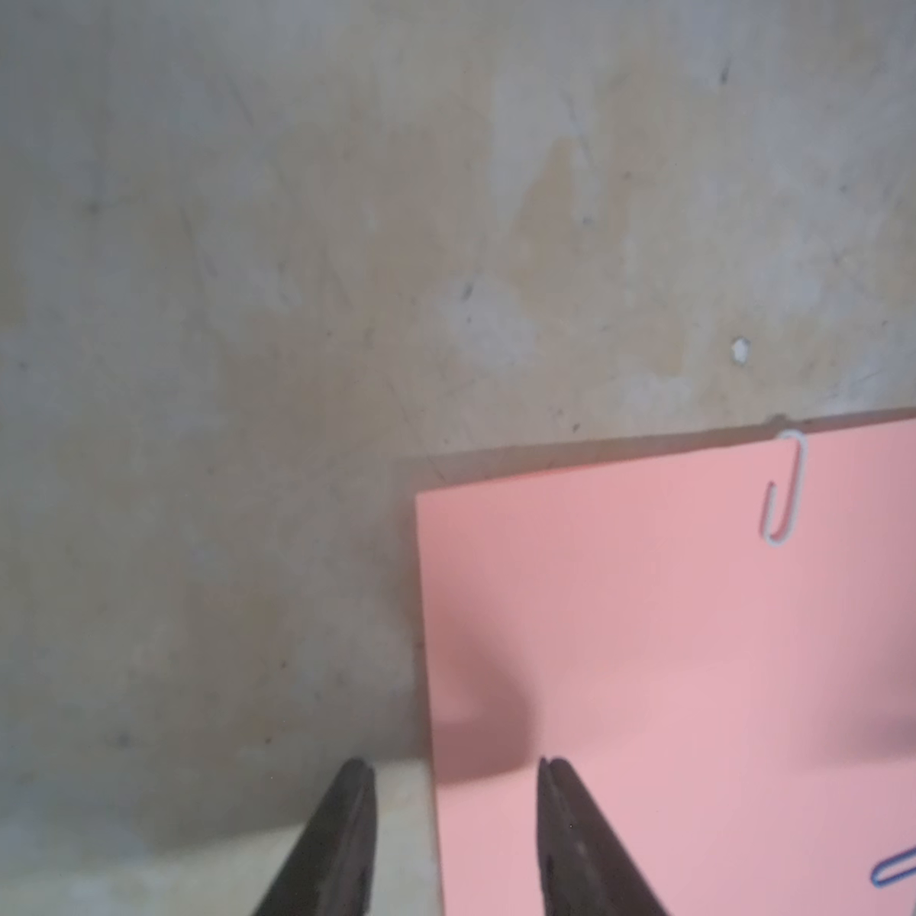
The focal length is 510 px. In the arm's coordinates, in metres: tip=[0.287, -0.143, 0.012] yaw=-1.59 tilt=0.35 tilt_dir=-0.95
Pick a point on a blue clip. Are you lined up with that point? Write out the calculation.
Blue clip: at (878, 879)
Spot straight below the gripper: (442, 774)
Gap right in the picture ≈ 0.129 m
Gap up in the picture ≈ -0.067 m
Picture right, in the arm's axes = (cos(yaw), sin(yaw)) = (cos(-1.59), sin(-1.59)) = (-0.019, -1.000)
Picture up, in the arm's axes = (-sin(yaw), cos(yaw)) = (1.000, -0.019)
Move = gap right × picture right + gap up × picture up = 0.129 × (-0.019, -1.000) + (-0.067) × (1.000, -0.019) = (-0.069, -0.128) m
New position = tip + move = (0.287, -0.143) + (-0.069, -0.128) = (0.218, -0.271) m
Length of the move = √((-0.069)² + (-0.128)²) = 0.145 m
Lined up (within 0.02 m)? 0.145 ≥ 0.02, so no
